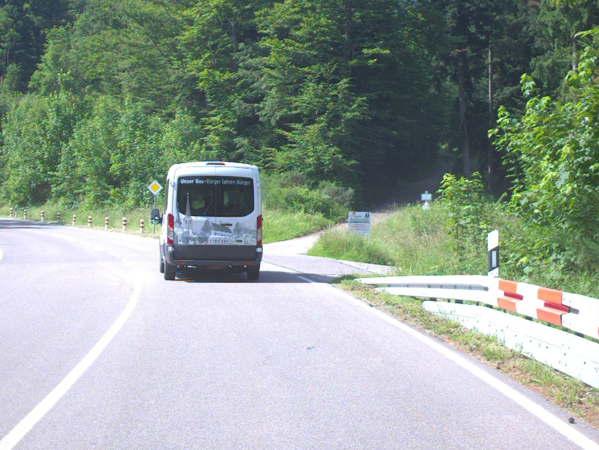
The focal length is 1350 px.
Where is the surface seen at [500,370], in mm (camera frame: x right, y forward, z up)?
(1882, 12678, -1349)

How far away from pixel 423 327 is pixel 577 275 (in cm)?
289

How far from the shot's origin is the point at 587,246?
722 inches

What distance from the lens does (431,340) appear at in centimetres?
1546

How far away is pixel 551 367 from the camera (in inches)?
483

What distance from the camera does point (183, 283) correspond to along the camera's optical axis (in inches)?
1034

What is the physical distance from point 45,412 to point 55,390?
111cm

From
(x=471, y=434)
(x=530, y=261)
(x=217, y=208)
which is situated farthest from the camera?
(x=217, y=208)

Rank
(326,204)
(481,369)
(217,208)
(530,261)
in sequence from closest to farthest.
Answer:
(481,369) < (530,261) < (217,208) < (326,204)

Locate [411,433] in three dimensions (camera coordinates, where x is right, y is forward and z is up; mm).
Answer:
(757, 9151, -1399)

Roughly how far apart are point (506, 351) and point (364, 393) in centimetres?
295

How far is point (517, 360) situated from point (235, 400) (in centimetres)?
370

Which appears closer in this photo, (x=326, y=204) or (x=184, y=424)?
(x=184, y=424)

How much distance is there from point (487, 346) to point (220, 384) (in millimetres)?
3823

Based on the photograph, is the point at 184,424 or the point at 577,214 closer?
the point at 184,424

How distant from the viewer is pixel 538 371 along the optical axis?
12.2 m

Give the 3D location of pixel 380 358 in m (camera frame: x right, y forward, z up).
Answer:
(0.81, 13.58, -1.33)

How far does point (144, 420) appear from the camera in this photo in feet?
31.6

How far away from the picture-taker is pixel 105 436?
8.95 metres

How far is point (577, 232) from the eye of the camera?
18546 millimetres

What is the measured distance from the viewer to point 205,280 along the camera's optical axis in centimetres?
2760

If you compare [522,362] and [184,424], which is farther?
[522,362]

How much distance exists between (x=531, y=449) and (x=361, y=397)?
2.50 metres
